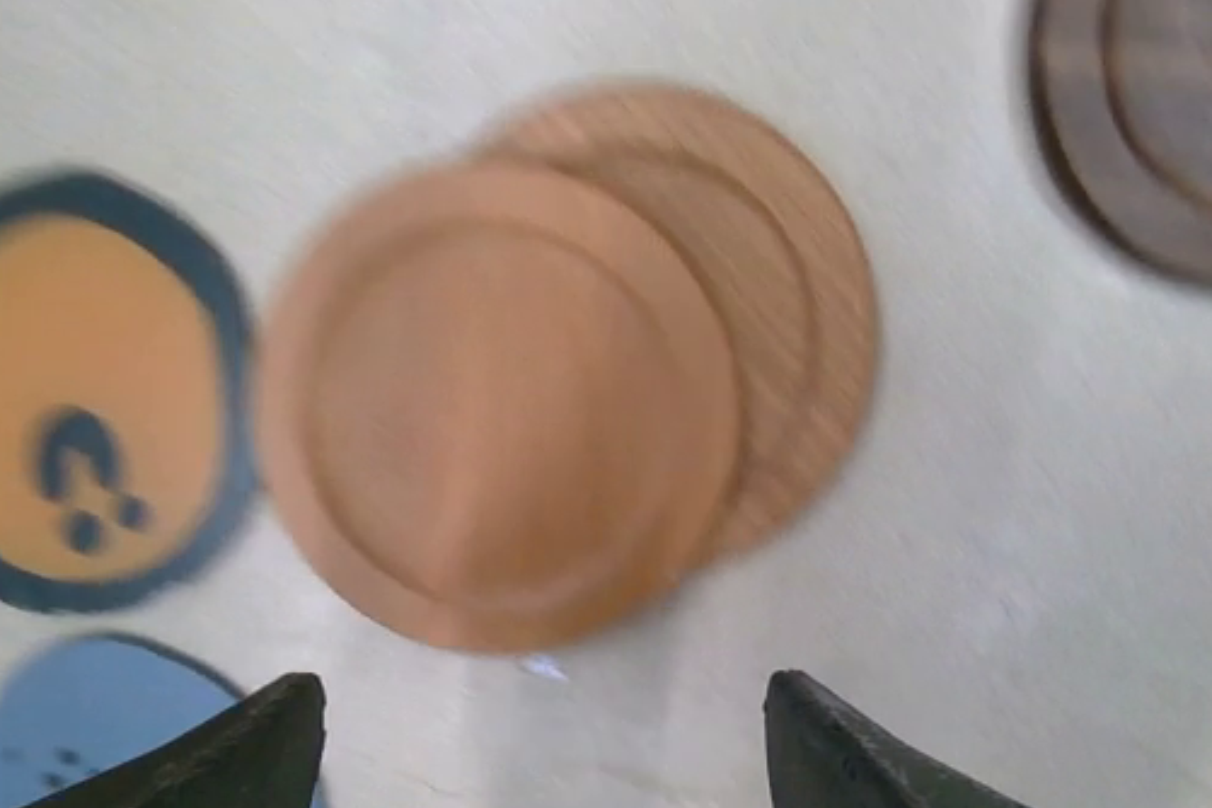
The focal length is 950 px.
### Can I get the width of the tan coaster seen at (499, 395)? Report lengths in m.
About 0.095 m.

### Quick one: depth of the tan coaster seen at (499, 395)? Report lengths in m.
About 0.182 m.

### Based on this photo, what's the distance between the black-rimmed orange coaster seen at (68, 359) and the tan coaster seen at (499, 395)? Report lengths in m.
About 0.090 m.

